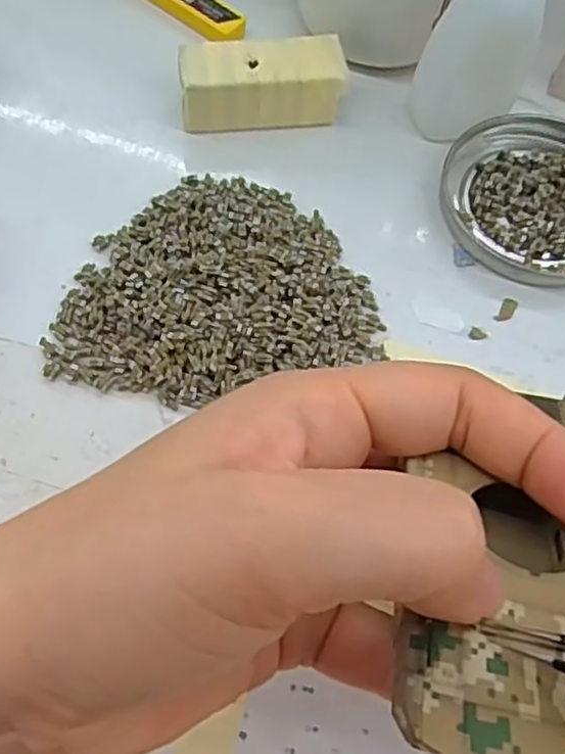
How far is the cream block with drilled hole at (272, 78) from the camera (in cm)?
29.2
